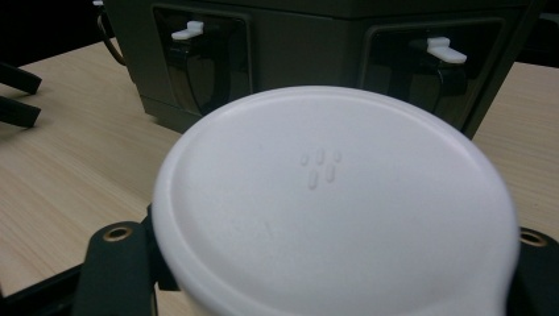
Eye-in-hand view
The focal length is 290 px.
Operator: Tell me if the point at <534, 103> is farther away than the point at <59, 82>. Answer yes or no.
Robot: no
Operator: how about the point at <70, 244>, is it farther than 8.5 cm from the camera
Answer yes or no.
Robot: yes
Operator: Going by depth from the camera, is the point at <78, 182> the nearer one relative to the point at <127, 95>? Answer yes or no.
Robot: yes
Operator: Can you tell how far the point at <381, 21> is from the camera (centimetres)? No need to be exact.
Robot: about 15 cm
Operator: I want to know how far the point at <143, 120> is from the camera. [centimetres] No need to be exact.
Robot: about 31 cm
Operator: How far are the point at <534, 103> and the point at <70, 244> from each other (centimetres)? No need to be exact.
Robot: about 48 cm
